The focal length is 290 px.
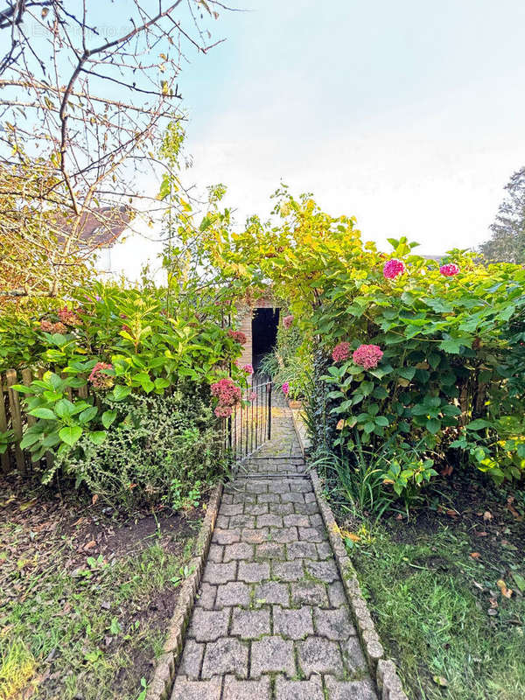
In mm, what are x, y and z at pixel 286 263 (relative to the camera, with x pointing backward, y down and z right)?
(-2490, -736, 206)

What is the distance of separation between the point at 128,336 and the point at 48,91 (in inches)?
57.9

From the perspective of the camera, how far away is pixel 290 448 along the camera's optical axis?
427 centimetres

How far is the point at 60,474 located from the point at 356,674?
2.64 metres

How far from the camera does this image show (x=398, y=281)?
85.8 inches

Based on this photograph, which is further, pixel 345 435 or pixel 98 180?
pixel 345 435

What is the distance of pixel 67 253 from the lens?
223 cm

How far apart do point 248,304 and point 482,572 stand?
2706 millimetres

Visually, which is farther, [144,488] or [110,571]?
[144,488]

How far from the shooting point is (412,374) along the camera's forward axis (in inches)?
81.4

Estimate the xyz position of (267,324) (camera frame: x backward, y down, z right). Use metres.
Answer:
(-12.34, -1.09, 0.20)

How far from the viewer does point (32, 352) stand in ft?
9.37

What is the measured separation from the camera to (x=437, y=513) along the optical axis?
2322 mm

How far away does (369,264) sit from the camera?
2.35 metres

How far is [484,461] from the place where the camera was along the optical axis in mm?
2125

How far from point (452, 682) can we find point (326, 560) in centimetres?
88

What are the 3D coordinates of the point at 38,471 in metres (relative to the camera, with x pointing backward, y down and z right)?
(-2.76, 1.15, -2.12)

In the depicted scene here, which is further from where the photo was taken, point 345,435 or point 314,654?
point 345,435

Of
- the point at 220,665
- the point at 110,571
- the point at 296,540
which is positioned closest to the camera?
the point at 220,665

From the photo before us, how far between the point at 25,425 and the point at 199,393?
5.58ft

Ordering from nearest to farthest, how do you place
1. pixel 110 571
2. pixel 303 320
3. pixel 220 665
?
pixel 220 665 < pixel 110 571 < pixel 303 320

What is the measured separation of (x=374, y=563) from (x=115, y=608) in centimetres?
159

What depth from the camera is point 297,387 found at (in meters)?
4.90
